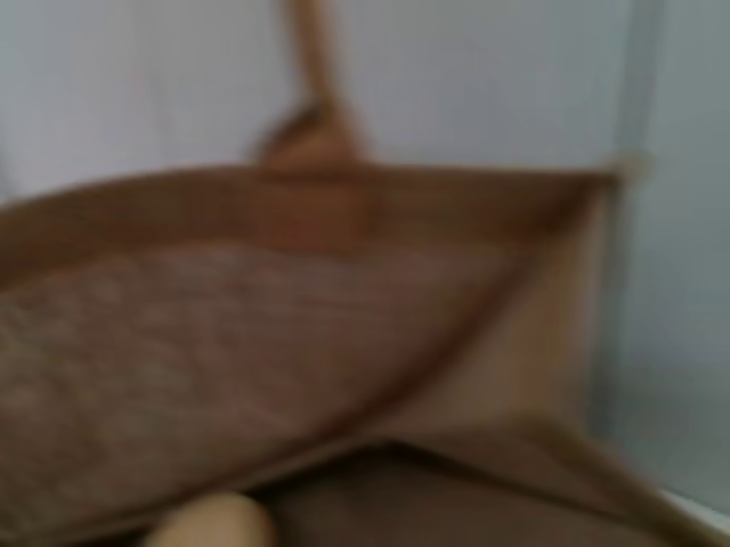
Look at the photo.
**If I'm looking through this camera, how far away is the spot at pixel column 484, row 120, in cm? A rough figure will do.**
33 cm

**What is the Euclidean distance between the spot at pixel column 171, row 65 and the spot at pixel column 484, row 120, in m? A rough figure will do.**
0.26 m

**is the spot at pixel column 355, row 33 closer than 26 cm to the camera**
no

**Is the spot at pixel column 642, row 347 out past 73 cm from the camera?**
no

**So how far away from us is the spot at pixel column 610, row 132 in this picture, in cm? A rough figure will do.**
29 cm

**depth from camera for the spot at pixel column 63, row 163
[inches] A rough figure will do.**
25 in

